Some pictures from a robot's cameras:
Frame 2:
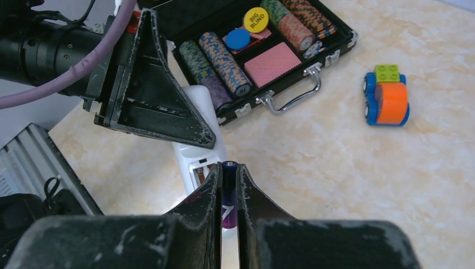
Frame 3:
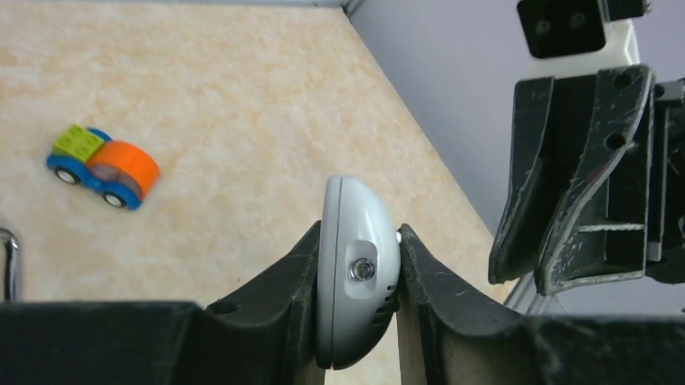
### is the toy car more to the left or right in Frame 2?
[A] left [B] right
B

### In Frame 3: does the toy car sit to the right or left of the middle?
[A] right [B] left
B

